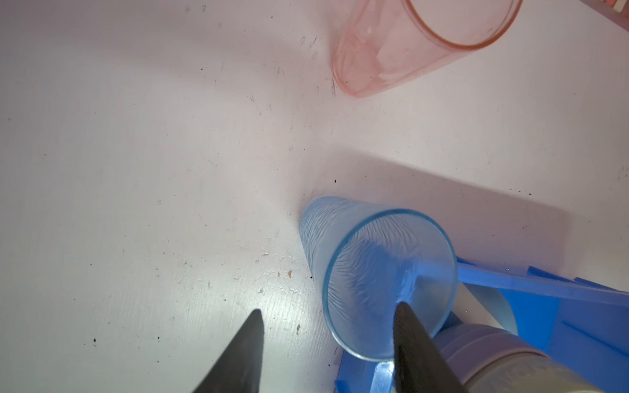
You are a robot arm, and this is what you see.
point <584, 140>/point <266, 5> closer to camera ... point <266, 5>
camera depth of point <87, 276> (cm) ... 21.8
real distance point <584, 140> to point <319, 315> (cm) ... 44.9
